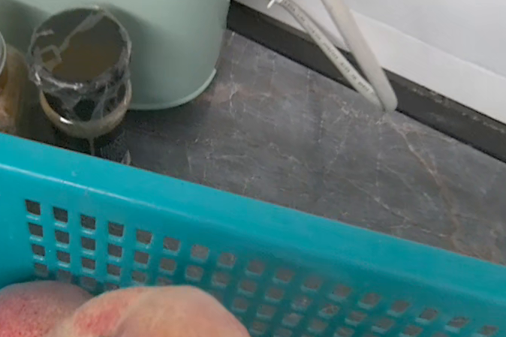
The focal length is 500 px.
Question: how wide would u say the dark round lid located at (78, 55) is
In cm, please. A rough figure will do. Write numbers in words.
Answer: four centimetres

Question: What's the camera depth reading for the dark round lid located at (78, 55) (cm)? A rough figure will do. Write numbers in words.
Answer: twenty centimetres

